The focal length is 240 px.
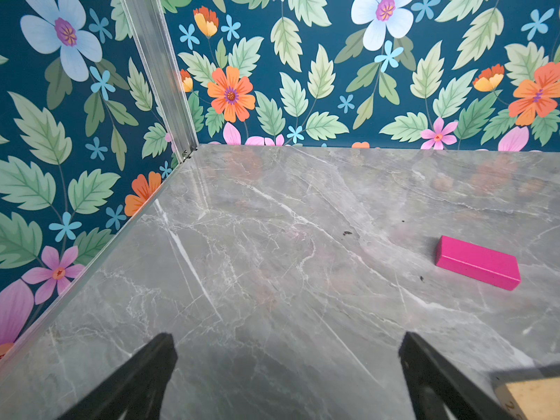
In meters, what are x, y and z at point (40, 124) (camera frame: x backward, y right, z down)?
(-0.264, -0.252, -0.085)

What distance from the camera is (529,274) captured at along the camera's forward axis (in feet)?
0.68

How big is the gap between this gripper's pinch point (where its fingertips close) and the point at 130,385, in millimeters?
55

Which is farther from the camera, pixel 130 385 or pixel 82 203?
pixel 82 203

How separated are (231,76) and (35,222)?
0.32m

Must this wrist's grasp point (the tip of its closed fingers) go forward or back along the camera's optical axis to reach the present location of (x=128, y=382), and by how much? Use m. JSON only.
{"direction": "back", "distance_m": 0.023}

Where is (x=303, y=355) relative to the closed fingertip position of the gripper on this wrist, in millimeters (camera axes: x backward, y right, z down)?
(-81, 12, 52)

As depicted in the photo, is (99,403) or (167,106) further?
(167,106)

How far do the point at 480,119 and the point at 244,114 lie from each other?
15.46 inches

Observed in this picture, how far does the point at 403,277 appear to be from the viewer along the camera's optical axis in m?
0.21

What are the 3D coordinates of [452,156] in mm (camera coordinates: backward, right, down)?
(-373, 287, -83)

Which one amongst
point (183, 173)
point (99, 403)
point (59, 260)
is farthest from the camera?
point (183, 173)

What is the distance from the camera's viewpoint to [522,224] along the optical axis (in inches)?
9.82

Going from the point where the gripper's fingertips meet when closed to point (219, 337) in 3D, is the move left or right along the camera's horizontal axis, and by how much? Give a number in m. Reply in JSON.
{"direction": "left", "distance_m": 0.054}

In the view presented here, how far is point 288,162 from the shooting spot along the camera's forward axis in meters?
0.40

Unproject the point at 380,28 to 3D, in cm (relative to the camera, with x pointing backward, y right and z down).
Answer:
(-32.2, 14.2, -23.8)

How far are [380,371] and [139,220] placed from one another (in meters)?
0.31

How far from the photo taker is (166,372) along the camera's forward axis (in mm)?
91

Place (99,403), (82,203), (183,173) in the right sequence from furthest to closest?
(183,173) → (82,203) → (99,403)

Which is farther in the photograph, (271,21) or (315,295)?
(271,21)

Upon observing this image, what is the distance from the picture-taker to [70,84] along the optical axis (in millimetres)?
291

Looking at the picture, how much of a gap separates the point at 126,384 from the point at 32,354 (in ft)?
0.68

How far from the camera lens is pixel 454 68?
12.84 inches

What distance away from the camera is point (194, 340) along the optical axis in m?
0.19

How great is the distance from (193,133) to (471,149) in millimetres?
508

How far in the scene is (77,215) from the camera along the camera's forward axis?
0.30 meters

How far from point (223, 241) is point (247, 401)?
0.482 ft
